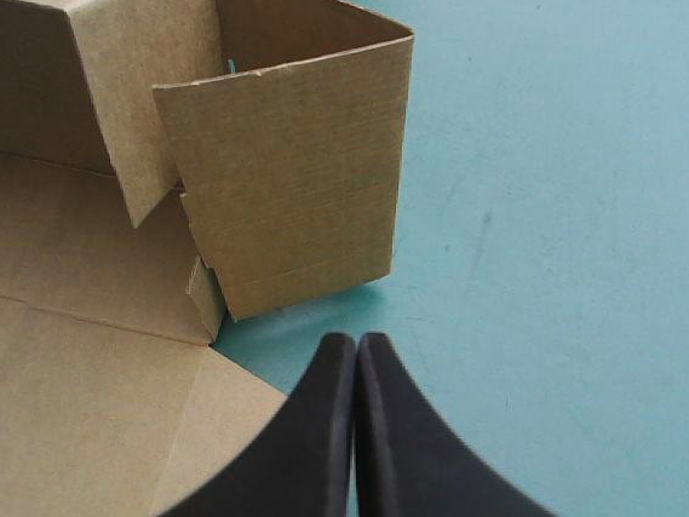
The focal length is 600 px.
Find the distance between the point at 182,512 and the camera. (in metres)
Somewhere near 0.064 metres.
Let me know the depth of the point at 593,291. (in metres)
That's 0.393 metres.
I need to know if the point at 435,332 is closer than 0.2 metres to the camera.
Nope
